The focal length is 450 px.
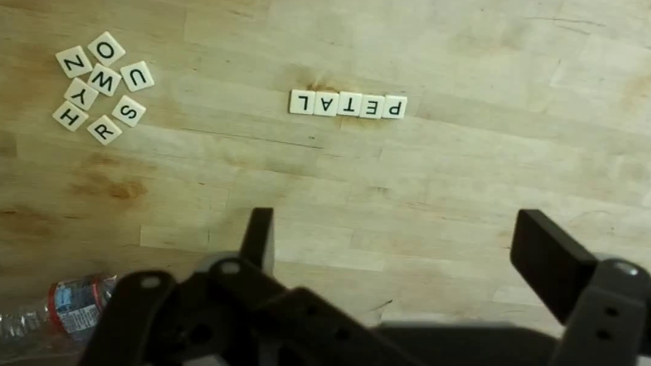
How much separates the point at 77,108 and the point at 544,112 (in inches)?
14.87

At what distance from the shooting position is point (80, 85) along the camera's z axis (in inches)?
12.45

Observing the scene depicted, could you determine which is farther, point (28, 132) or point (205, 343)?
point (28, 132)

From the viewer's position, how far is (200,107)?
0.342 meters

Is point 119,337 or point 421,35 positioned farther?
point 421,35

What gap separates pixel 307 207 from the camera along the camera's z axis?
0.401 m

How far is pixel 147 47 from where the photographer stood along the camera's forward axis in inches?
12.41

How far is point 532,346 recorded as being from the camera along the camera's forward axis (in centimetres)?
9.1

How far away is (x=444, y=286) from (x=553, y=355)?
1.355ft

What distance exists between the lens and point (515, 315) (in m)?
0.512

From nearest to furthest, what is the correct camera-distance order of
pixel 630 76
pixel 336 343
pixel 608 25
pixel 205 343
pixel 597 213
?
1. pixel 336 343
2. pixel 205 343
3. pixel 608 25
4. pixel 630 76
5. pixel 597 213

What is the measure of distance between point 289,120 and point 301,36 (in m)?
0.066

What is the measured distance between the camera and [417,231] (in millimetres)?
434

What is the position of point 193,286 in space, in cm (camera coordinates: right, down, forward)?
(-3.4, 2.7, 11.4)

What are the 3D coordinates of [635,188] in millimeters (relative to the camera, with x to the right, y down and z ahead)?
(301, 5, 448)

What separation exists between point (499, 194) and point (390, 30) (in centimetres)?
19.3

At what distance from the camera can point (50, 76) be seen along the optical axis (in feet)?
1.030

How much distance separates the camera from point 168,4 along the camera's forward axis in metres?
0.304

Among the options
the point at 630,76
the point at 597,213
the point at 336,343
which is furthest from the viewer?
the point at 597,213

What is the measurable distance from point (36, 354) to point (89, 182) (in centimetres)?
15.9

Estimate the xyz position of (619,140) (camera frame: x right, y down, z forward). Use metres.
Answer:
(0.267, -0.039, 0.417)

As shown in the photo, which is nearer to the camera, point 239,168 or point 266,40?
point 266,40

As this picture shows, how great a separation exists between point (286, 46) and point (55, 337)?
0.999ft
